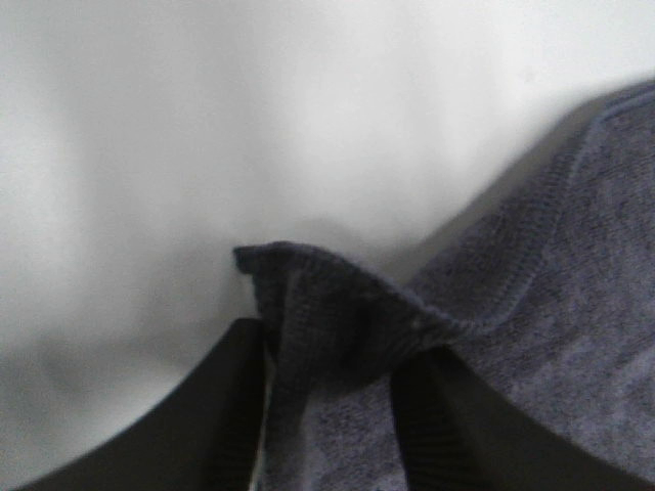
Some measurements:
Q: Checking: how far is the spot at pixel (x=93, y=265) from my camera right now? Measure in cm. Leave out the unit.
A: 11.0
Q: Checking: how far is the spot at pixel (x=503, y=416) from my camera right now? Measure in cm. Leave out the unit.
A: 7.7
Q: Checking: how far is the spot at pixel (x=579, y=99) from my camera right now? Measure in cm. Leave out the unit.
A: 15.0
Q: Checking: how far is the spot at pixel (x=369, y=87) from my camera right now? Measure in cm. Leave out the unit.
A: 12.6
